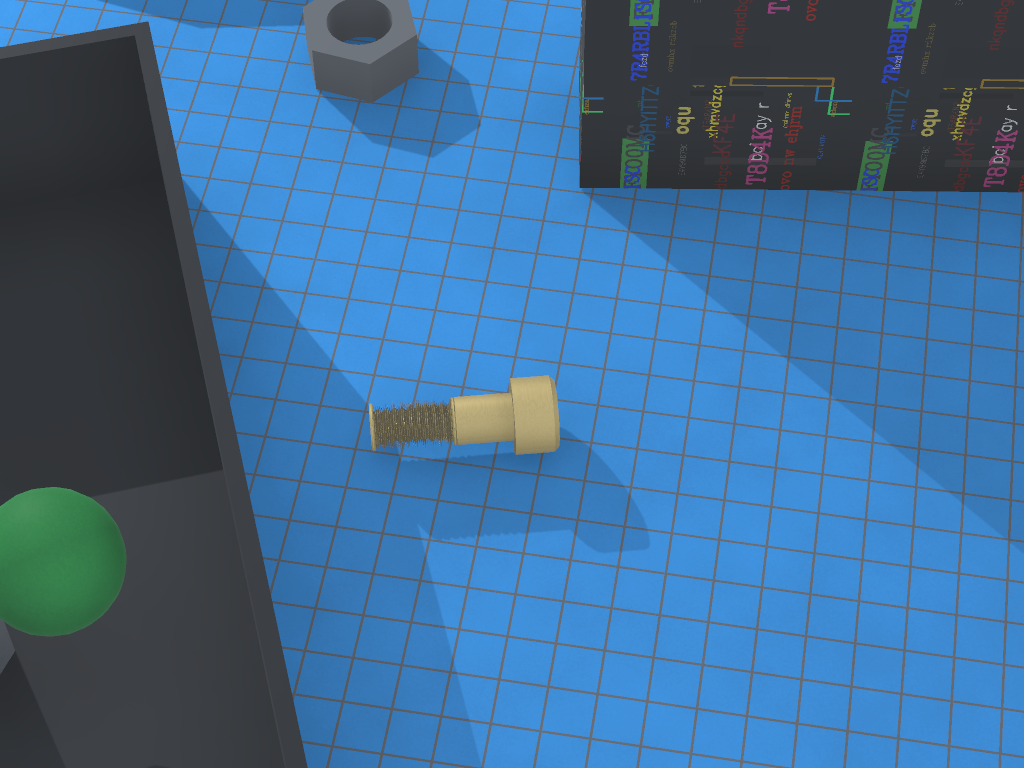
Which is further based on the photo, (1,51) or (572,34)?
(572,34)

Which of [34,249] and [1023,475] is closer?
[1023,475]

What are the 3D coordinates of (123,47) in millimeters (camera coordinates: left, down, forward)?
(128, -111, 725)

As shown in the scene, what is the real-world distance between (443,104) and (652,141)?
88mm

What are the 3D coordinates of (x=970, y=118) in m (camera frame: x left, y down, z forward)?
(-0.156, -0.090, 0.748)

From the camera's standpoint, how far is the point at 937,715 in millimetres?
660

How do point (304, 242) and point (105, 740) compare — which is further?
point (304, 242)

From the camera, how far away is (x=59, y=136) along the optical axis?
0.750m

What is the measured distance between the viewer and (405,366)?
736 mm

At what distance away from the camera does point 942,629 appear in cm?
67.7

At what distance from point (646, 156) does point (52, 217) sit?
209mm

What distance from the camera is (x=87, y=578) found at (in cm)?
61.7

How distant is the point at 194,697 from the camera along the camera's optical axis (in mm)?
660

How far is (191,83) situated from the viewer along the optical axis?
811 mm

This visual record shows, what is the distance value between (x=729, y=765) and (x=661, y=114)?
0.227 meters

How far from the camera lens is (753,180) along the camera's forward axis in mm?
776

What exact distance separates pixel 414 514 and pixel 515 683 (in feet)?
0.225
